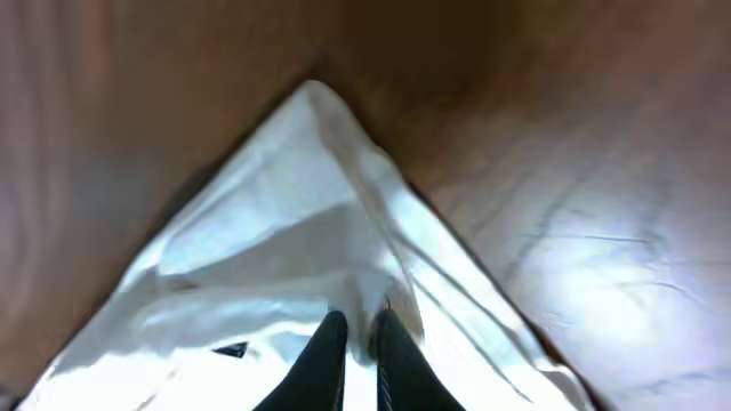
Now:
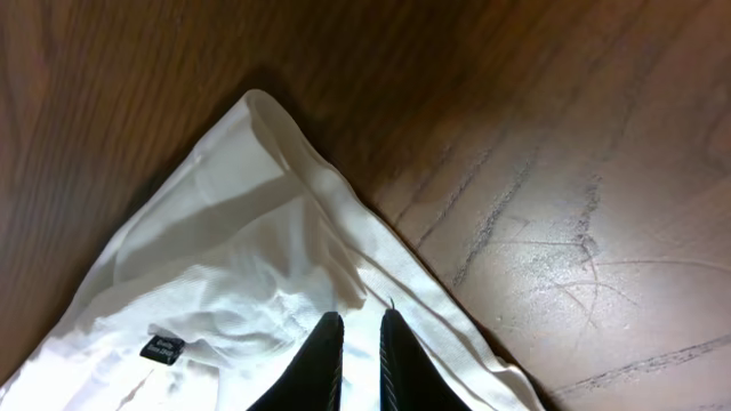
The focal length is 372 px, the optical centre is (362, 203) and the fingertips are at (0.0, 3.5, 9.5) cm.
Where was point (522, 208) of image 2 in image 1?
[585, 201]
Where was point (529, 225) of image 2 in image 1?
[591, 219]
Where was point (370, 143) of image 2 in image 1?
[422, 130]
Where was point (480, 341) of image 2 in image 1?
[528, 339]
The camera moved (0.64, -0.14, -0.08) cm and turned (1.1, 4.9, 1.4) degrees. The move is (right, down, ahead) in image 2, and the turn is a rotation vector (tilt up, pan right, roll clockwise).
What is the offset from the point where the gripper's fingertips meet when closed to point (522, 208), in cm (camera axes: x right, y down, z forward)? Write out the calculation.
In image 1: (585, 201)
Lens distortion: small
Corrected for the turn = (585, 201) rotated by (-1.1, -4.9, -1.4) degrees = (544, 203)
Disparity in x = 544 - 522 = 22 px
Pixels from centre = 544 - 362 = 182 px
Depth = (focal length · move right - pixels from centre · move ahead) / disparity = (372 · 0.64 - 182 · (-0.08)) / 22 = (238.08 - (-14.56)) / 22 = 252.64 / 22 = 11.5 cm
Right of the camera = (x - centre x) · depth / focal length = (522 - 362) · 11.5 / 372 = 4.9 cm
Down from the camera = (y - centre y) · depth / focal length = (208 - 203) · 11.5 / 372 = 0.2 cm
From the fingertips = (right, down, depth) - fingertips = (4.9, 0.2, 11.5) - (0.0, 3.5, 9.5) = (4.9, -3.3, 2.0) cm
Between the fingers? no
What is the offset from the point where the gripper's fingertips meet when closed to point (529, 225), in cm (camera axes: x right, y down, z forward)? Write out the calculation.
In image 1: (591, 219)
Lens distortion: small
Corrected for the turn = (591, 219) rotated by (-1.1, -4.9, -1.4) degrees = (550, 220)
Disparity in x = 550 - 529 = 21 px
Pixels from centre = 550 - 362 = 188 px
Depth = (focal length · move right - pixels from centre · move ahead) / disparity = (372 · 0.64 - 188 · (-0.08)) / 21 = (238.08 - (-15.04)) / 21 = 253.12 / 21 = 12.1 cm
Right of the camera = (x - centre x) · depth / focal length = (529 - 362) · 12.1 / 372 = 5.4 cm
Down from the camera = (y - centre y) · depth / focal length = (225 - 203) · 12.1 / 372 = 0.7 cm
From the fingertips = (right, down, depth) - fingertips = (5.4, 0.7, 12.1) - (0.0, 3.5, 9.5) = (5.4, -2.8, 2.6) cm
Between the fingers? no
